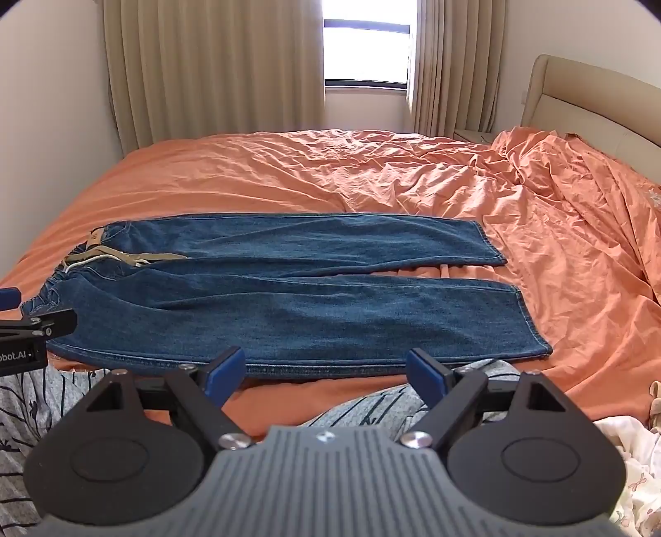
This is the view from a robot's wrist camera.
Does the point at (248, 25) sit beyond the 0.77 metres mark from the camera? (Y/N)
Y
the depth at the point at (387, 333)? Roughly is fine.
around 0.43 metres
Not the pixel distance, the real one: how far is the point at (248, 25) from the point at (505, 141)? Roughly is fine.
around 1.55 metres
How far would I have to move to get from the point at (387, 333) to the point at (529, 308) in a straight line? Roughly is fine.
around 0.30 metres
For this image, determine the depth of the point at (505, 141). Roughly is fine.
around 1.19 metres
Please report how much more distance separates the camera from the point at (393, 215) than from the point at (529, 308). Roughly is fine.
around 0.21 metres
